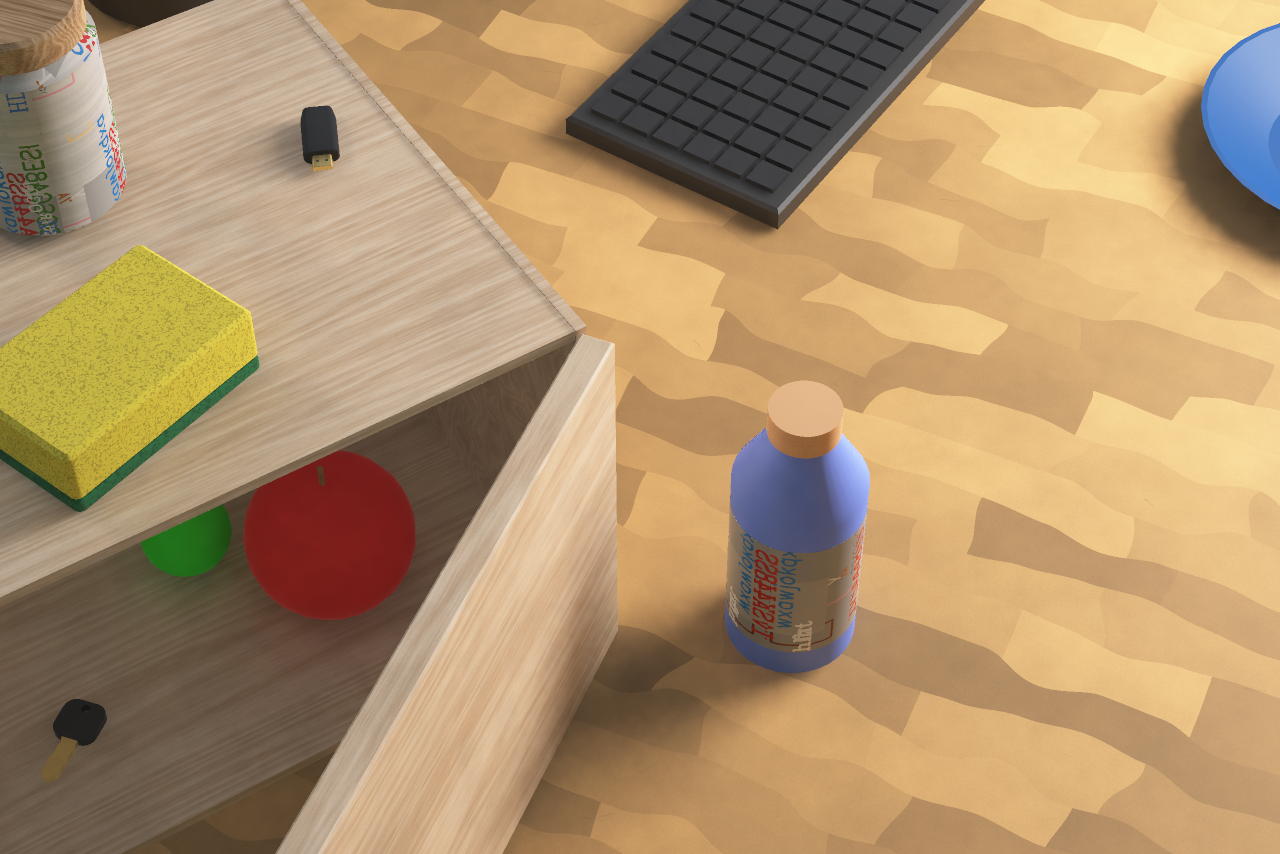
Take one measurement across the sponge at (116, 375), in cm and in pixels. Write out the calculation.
Physical span ≈ 6.6 cm
Edge pixels: (58, 304), (170, 440)
Span in pixels = √((170 - 58)² + (440 - 304)²) = 176 px
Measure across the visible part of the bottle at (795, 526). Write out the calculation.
Physical span ≈ 5.5 cm
Edge pixels: (729, 522), (864, 531)
Span in pixels = √((864 - 729)² + (531 - 522)²) = 135 px
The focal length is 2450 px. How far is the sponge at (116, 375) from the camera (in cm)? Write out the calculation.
Depth = focal length × physical span / span in pixels = 2450 × 6.6 / 176 = 91.9 cm
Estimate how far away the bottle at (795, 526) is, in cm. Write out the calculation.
Depth = focal length × physical span / span in pixels = 2450 × 5.5 / 135 = 99.8 cm
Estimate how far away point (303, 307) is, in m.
0.942
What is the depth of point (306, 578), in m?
1.023
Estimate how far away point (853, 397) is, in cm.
116.1
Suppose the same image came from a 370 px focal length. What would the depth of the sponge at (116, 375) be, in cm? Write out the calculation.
Depth = focal length × physical span / span in pixels = 370 × 6.6 / 176 = 13.9 cm
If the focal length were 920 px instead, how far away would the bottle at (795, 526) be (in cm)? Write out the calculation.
Depth = focal length × physical span / span in pixels = 920 × 5.5 / 135 = 37.5 cm
